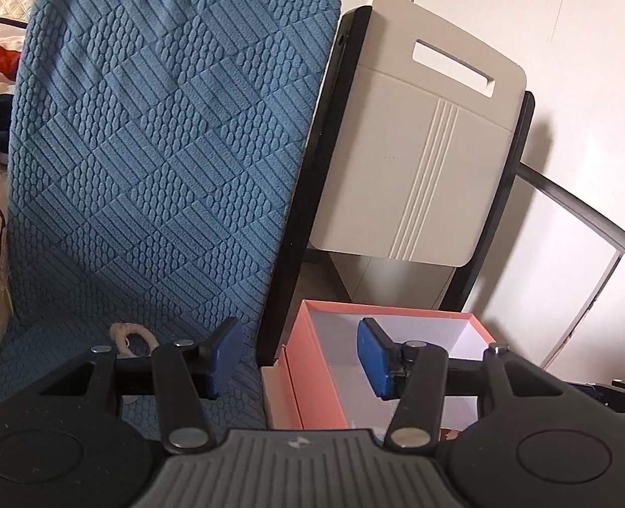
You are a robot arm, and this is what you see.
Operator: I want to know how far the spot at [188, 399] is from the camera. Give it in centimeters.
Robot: That's 7.3cm.
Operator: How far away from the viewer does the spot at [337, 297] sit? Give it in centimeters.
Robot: Roughly 133.3cm from the viewpoint.
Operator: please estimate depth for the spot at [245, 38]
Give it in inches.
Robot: 13.7in.
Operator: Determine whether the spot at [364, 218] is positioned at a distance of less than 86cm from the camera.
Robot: Yes
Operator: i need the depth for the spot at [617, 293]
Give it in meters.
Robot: About 0.424m from the camera.
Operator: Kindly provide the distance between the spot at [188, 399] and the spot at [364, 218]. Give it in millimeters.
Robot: I get 431mm.
